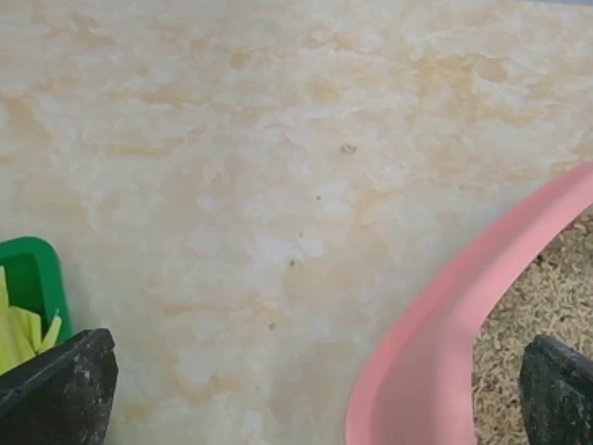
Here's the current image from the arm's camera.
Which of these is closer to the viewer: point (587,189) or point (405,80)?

Point (587,189) is the nearer one.

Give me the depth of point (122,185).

It's about 51.2 cm away.

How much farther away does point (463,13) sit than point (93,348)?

46.5 cm more distance.

